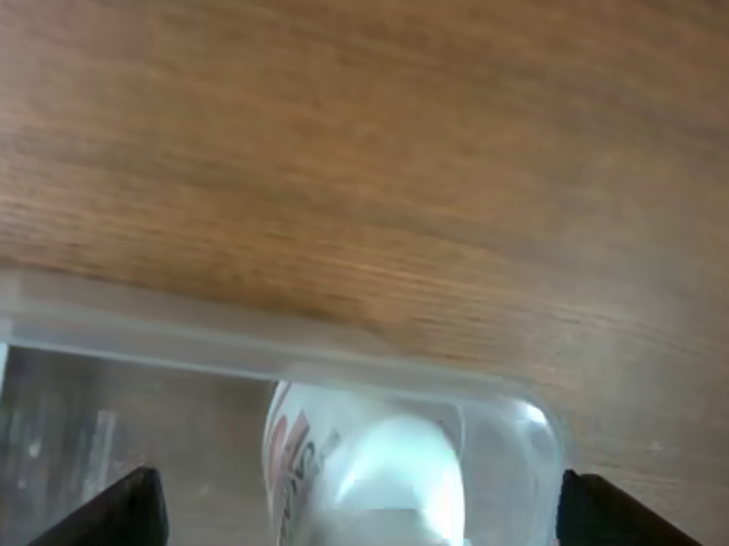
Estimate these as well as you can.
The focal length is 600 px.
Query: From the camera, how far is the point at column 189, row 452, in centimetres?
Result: It's about 19.6cm away.
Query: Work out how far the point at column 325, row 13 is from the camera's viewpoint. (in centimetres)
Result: 19.0cm, roughly.
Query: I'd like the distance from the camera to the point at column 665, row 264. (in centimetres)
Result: It's about 22.5cm away.
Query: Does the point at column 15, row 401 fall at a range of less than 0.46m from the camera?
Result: yes
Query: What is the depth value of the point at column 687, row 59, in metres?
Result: 0.217m.
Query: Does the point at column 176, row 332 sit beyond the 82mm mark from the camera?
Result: yes
